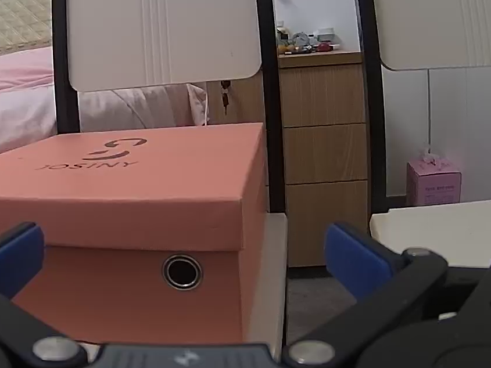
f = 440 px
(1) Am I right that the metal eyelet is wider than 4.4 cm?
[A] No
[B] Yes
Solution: A
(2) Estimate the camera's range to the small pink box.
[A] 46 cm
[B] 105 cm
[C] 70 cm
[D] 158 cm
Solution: B
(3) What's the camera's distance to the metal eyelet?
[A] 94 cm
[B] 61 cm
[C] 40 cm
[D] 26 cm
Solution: D
